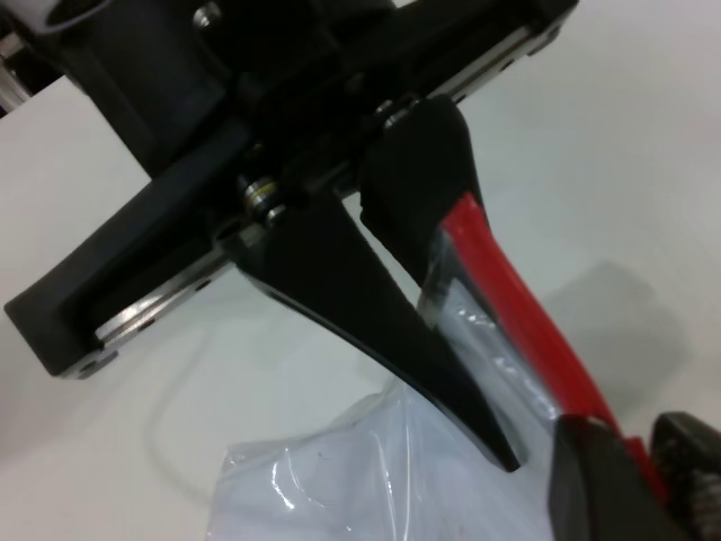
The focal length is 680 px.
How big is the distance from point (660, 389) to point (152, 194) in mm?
191

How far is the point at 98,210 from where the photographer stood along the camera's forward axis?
0.47m

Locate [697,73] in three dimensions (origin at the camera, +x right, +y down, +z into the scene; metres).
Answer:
(0.161, -0.095, 0.325)

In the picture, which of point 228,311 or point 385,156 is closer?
point 385,156

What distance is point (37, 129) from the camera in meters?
0.58

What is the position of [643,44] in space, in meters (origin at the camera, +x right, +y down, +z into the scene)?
(0.147, -0.118, 0.351)

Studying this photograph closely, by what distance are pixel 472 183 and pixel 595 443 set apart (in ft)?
0.20

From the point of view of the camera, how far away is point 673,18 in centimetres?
35.3

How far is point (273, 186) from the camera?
0.14 meters

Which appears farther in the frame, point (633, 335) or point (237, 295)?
point (237, 295)

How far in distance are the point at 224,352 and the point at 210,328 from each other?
0.067ft

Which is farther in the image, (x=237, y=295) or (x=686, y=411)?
(x=237, y=295)

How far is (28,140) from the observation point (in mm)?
574

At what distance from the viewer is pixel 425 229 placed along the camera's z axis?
14.4 cm

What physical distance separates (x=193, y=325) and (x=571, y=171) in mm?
204

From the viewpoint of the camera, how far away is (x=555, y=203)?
313 mm

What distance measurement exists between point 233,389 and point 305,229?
0.20m

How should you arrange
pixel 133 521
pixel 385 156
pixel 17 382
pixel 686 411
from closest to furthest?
1. pixel 385 156
2. pixel 686 411
3. pixel 133 521
4. pixel 17 382

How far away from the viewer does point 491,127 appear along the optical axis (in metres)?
0.36

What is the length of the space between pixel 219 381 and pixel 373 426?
0.09 meters

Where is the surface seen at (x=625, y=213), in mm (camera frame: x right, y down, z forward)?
(116, -27, 294)

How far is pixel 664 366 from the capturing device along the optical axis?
0.814 ft

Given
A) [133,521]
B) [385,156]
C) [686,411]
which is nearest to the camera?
[385,156]
